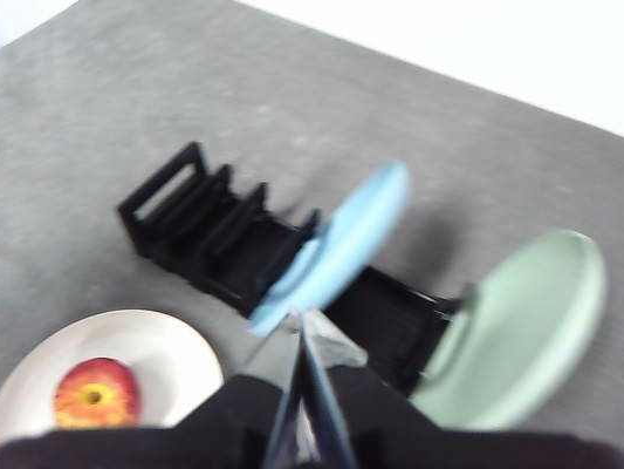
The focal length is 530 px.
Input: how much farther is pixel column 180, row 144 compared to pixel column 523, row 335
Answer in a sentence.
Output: The camera's distance to pixel column 180, row 144 is greater than its distance to pixel column 523, row 335 by 0.303 m.
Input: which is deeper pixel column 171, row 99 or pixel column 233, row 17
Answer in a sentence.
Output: For pixel column 171, row 99 versus pixel column 233, row 17, the deeper object is pixel column 233, row 17.
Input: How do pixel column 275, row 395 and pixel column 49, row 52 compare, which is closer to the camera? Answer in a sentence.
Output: Of pixel column 275, row 395 and pixel column 49, row 52, the camera is closer to pixel column 275, row 395.
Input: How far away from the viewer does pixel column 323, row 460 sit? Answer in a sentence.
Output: The distance from the camera to pixel column 323, row 460 is 0.095 m.
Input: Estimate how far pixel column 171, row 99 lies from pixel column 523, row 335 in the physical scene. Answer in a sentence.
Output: The straight-line distance between pixel column 523, row 335 and pixel column 171, row 99 is 0.563 m.
